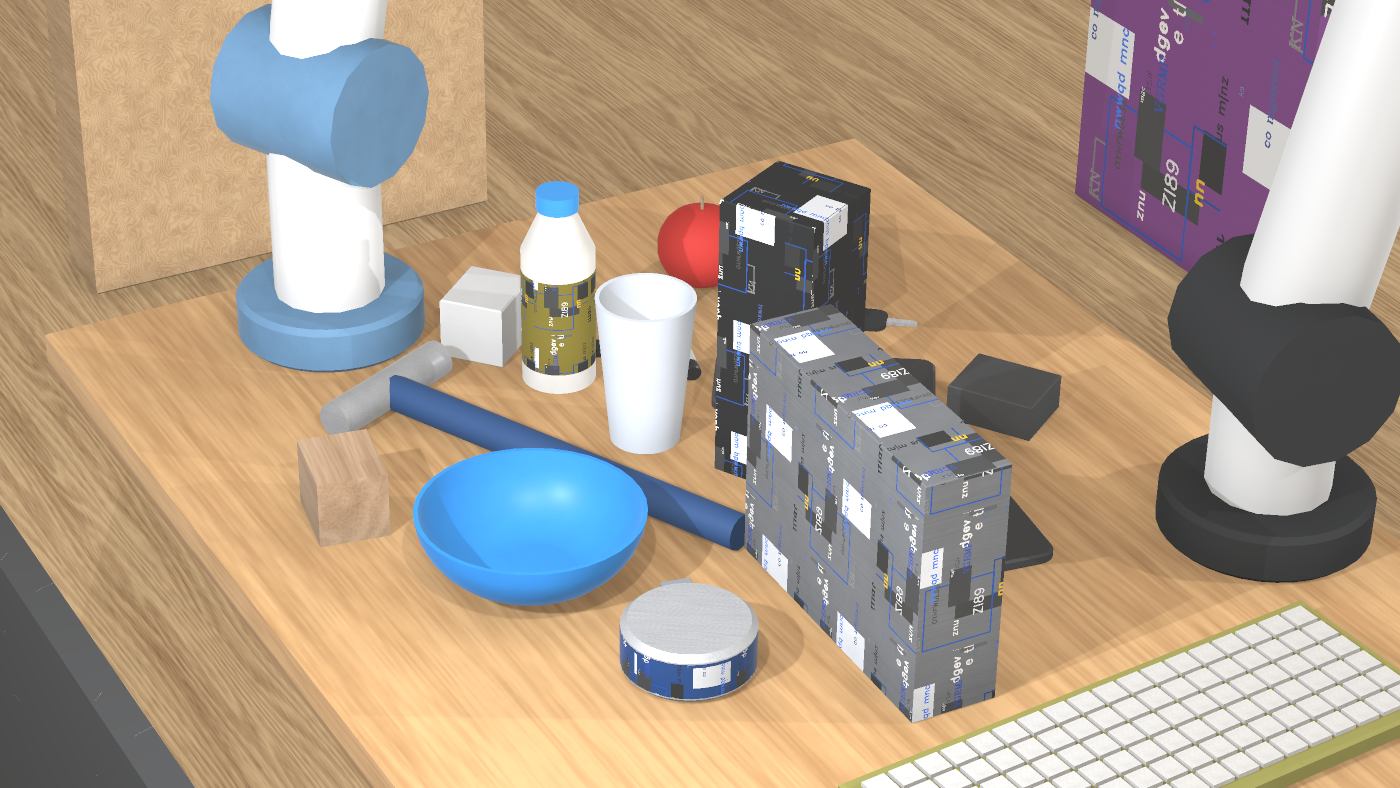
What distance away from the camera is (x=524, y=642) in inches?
77.47

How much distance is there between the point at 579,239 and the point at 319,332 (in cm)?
20.2

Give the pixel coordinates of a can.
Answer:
(689, 642)

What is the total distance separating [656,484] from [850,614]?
19.9 cm

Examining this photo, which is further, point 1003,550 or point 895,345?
point 895,345

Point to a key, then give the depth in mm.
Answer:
(882,320), 2319 mm

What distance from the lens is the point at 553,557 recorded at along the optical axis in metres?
2.043

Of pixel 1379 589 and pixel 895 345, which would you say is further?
pixel 895 345

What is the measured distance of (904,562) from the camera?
1860 mm

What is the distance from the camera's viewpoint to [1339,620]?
200.1 cm

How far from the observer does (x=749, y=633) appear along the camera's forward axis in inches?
75.60

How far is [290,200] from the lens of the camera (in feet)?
7.261

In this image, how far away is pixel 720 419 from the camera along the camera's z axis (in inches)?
83.59

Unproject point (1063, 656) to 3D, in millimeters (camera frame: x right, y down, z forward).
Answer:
(226, 163, 1963)

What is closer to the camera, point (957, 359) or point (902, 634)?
point (902, 634)

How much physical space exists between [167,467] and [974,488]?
60.2 cm

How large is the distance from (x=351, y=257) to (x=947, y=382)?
0.432 metres

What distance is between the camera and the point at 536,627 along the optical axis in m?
1.982

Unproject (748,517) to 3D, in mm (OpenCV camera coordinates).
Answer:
(31, 80, 2045)
